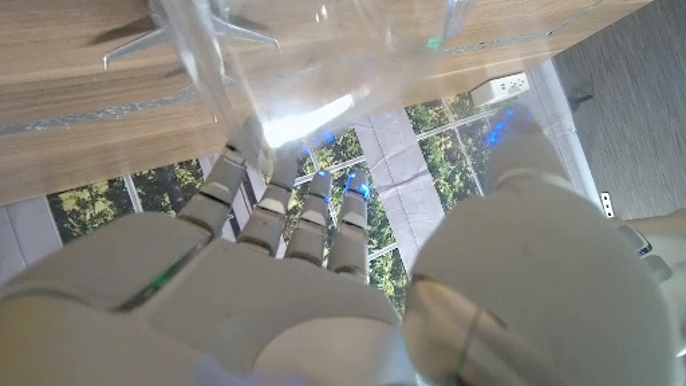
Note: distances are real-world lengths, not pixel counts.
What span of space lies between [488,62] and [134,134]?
2.067 feet

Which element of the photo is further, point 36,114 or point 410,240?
point 410,240

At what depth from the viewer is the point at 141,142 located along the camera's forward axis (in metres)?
0.41

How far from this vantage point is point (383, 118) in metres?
0.71

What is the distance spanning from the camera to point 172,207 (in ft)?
1.81

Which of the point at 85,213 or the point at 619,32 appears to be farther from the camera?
the point at 619,32

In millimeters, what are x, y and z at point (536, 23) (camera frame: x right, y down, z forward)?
(321, -260, 488)

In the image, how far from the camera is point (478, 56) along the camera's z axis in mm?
553

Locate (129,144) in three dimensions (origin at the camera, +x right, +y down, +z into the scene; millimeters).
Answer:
(-286, -61, 406)

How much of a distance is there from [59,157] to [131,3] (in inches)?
11.16

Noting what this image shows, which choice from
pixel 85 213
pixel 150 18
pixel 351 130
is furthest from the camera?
pixel 351 130

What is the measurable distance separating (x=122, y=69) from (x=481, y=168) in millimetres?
771

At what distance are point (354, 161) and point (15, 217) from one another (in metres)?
0.58

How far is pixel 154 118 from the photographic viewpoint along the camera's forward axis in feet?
1.19

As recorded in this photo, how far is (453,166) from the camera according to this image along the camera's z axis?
0.76m

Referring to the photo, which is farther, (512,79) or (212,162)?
(512,79)

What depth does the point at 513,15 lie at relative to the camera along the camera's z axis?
1.392ft

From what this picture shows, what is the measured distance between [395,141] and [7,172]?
25.20 inches

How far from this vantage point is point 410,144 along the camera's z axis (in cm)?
72.7

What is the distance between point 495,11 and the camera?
15.40 inches

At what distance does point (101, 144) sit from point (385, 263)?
0.53 m

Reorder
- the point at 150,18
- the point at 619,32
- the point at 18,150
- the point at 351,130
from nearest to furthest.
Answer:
the point at 150,18 < the point at 18,150 < the point at 351,130 < the point at 619,32

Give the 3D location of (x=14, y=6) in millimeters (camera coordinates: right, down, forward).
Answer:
(-189, -100, 176)
